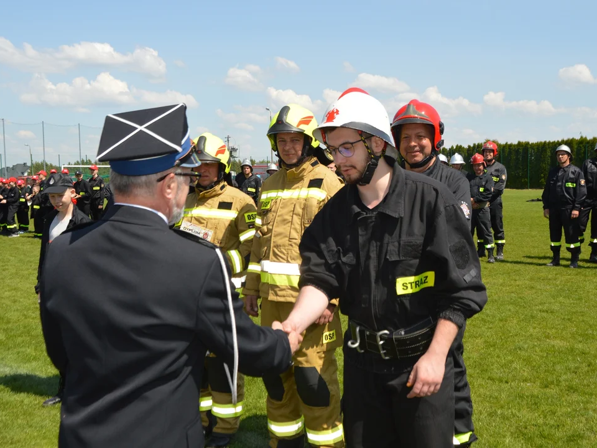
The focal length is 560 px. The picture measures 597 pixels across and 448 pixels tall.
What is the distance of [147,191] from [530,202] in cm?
3439

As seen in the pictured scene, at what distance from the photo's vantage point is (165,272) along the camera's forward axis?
1.92 meters

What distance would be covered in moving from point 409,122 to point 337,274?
1.89 metres

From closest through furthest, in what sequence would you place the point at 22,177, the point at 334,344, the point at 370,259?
the point at 370,259 → the point at 334,344 → the point at 22,177

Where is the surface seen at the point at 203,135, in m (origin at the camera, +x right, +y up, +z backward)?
(-0.91, 0.85, -5.41)

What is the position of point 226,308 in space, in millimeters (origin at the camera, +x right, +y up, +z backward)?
(-259, -306, -2024)

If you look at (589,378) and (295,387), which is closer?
(295,387)

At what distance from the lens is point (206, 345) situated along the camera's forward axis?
81.4 inches

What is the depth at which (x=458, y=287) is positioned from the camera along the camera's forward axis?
2613mm

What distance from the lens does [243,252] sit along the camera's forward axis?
5103 millimetres

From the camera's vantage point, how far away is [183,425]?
204cm

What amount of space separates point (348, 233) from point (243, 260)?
2446 millimetres

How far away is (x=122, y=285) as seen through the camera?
6.24ft

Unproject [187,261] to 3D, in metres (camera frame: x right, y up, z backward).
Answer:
(-0.39, -0.13, -1.95)

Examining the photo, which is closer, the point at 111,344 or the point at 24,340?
the point at 111,344

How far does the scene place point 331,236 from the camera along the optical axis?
2.96 metres

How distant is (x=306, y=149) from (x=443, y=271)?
7.10 ft

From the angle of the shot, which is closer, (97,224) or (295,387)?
(97,224)

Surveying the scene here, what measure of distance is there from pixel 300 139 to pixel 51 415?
361 centimetres

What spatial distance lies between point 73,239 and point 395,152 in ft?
5.42

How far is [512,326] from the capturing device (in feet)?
26.1

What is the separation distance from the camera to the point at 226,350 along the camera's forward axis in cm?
205

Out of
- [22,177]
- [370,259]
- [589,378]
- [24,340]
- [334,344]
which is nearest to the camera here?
[370,259]
